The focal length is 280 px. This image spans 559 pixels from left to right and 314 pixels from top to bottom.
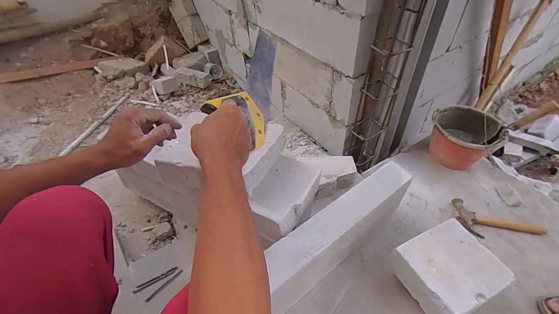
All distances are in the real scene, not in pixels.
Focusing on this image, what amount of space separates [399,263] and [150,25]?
1561 mm

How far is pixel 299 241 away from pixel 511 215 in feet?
2.416

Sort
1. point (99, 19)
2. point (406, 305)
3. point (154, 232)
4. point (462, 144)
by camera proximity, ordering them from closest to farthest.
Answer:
point (406, 305) < point (154, 232) < point (462, 144) < point (99, 19)

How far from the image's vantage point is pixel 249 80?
1.908 ft

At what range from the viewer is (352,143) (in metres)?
1.099

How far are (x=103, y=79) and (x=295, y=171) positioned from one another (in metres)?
1.162

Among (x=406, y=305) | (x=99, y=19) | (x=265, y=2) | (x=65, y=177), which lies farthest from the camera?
(x=99, y=19)

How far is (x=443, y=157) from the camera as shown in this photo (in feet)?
3.284

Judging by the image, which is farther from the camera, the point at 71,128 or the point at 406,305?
the point at 71,128

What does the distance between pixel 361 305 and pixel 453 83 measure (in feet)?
3.142

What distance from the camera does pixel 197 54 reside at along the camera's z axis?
5.064 ft

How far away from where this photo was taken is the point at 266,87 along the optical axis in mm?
615

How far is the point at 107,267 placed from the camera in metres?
0.376

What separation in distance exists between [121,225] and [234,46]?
3.211 ft

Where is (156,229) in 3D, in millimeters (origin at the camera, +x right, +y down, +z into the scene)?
(-366, 216, 824)

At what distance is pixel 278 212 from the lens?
0.602 metres

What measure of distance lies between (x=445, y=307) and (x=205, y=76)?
1.374 m

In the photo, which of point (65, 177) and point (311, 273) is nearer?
point (65, 177)

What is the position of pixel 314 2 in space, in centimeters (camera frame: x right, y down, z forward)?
(10.7, -47.6, 85.6)

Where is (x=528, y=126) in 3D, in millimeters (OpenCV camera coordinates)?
(1284, -156, 1433)

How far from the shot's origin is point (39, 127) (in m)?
1.089

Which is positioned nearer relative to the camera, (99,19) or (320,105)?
(320,105)

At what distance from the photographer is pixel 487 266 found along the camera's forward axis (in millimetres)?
600
